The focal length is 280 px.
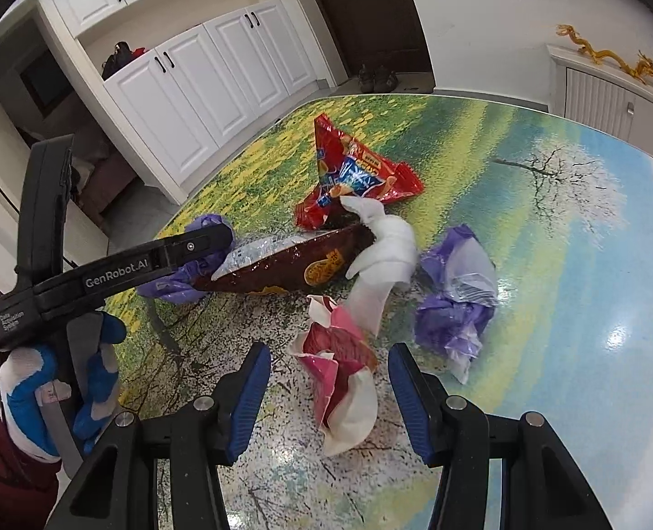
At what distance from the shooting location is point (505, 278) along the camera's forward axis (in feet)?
0.423

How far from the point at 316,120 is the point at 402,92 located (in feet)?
5.487

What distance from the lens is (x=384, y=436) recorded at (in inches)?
4.19

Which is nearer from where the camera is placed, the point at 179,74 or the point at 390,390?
the point at 390,390

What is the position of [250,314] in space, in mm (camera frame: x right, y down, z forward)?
(-50, 33, 178)

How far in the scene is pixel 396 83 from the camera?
153.3cm

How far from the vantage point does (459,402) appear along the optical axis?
2.84 inches

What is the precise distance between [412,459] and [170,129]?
1759mm

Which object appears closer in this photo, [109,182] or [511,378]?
[511,378]

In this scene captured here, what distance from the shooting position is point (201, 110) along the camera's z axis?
139.7cm

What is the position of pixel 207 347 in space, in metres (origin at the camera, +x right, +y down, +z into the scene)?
(-0.082, 0.056, 0.175)

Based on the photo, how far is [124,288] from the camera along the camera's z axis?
11.2 cm

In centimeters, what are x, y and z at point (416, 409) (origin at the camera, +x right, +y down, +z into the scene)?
(2.8, 4.5, 7.7)

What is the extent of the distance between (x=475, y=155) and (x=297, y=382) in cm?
21.4

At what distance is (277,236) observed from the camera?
15.5 cm

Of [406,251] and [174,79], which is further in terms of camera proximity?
[174,79]

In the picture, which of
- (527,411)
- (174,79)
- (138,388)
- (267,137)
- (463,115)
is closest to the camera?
(527,411)

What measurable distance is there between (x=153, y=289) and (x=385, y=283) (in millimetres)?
179

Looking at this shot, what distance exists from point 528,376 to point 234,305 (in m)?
0.185

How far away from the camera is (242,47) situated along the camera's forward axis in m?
1.392

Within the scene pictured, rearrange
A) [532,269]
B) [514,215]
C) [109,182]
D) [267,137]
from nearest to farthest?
[532,269]
[514,215]
[267,137]
[109,182]

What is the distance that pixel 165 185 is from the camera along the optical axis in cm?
141.3

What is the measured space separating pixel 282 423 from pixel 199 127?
1772mm
